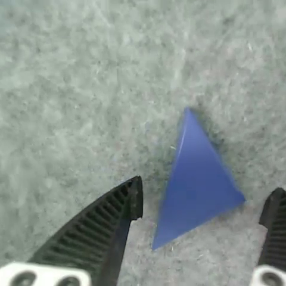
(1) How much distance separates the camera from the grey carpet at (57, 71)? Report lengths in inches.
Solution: That's 4.6 inches.
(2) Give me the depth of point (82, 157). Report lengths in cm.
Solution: About 12.5 centimetres from the camera.
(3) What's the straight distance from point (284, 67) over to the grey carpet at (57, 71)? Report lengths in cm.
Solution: They're about 9.5 centimetres apart.
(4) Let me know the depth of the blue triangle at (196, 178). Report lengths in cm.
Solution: Around 11.2 centimetres.
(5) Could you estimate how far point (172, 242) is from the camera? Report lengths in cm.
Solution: I'd estimate 13.2 centimetres.
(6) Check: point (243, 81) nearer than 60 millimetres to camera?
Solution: No
